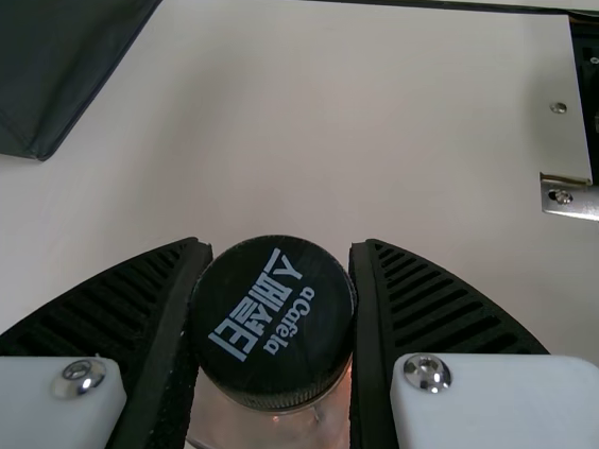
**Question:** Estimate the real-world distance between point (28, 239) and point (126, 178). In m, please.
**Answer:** roughly 0.089 metres

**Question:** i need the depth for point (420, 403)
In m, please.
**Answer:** Its depth is about 0.063 metres.

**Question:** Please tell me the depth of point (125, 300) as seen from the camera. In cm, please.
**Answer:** Looks like 9.6 centimetres.

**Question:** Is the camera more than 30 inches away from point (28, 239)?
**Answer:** no

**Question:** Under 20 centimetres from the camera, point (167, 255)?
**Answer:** yes

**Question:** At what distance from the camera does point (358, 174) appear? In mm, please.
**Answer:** Around 341 millimetres.

